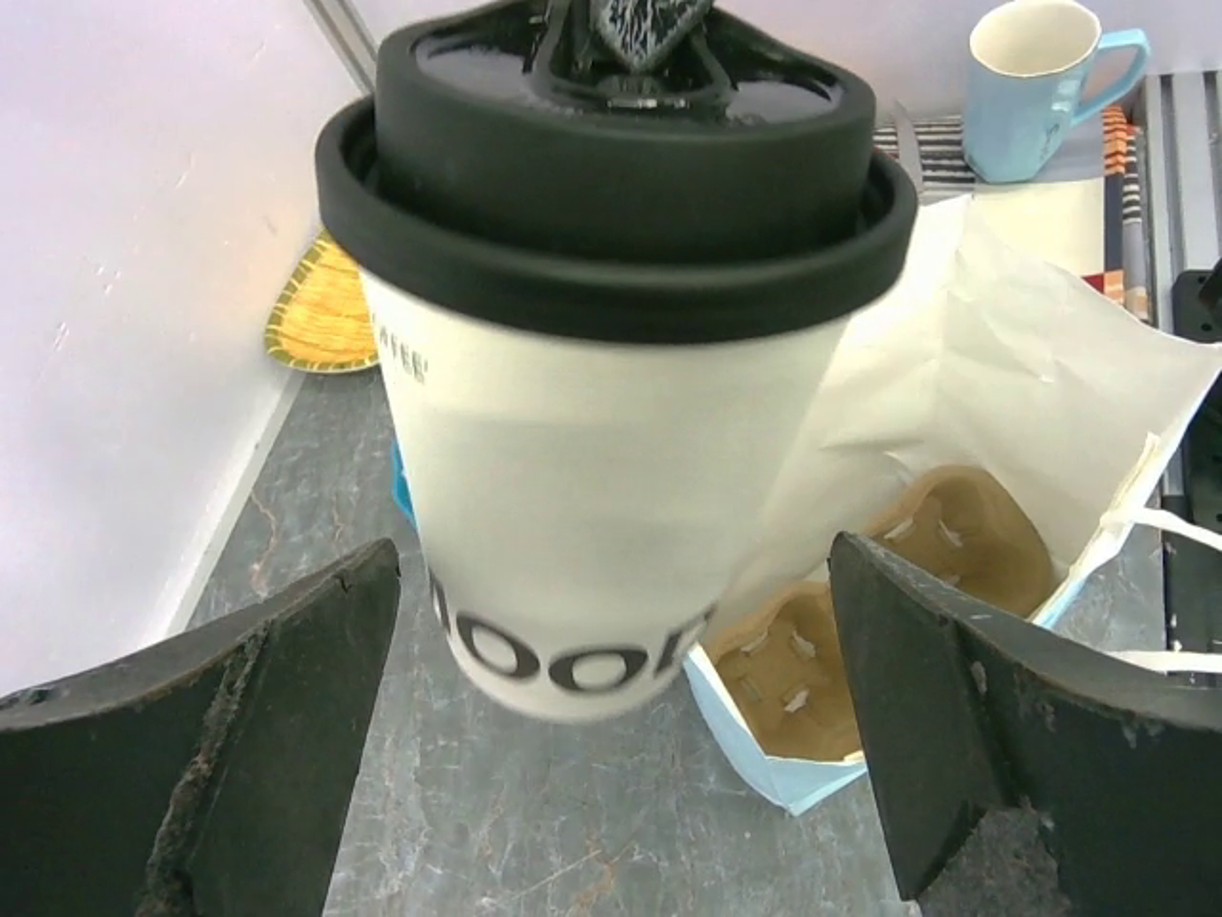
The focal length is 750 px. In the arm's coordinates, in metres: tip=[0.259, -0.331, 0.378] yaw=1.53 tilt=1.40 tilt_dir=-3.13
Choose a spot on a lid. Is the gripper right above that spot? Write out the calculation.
Lid: at (524, 134)
Where the gripper would land: (613, 554)
Offset right in the image: about 0.017 m (measured parallel to the ground, though from here the point appears left of the landing spot)
Offset up in the image: about 0.014 m
Image right, in the arm's axes = (cos(yaw), sin(yaw)) = (cos(1.53), sin(1.53)) = (0.041, 0.999)
Image up, in the arm's axes = (-sin(yaw), cos(yaw)) = (-0.999, 0.041)
Move = offset right * image right + offset up * image up = 0.017 * (0.041, 0.999) + 0.014 * (-0.999, 0.041) = (-0.013, 0.018) m
Goal = tip + move = (0.259, -0.331) + (-0.013, 0.018) = (0.246, -0.313) m
Length of the move = sqrt((-0.013)^2 + 0.018^2) = 0.022 m
Lined up (within 0.02 m)? 0.022 >= 0.02, so no
